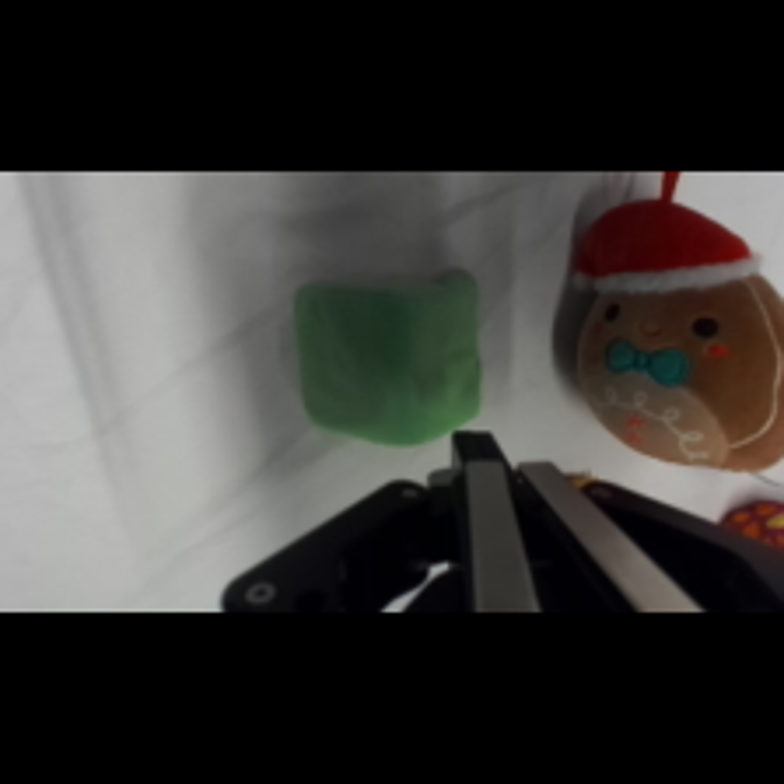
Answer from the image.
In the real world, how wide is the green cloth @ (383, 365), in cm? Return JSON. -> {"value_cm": 9.7}
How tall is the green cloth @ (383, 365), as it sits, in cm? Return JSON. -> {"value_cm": 3.9}
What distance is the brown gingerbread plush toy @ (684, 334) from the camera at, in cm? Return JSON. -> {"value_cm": 18.6}
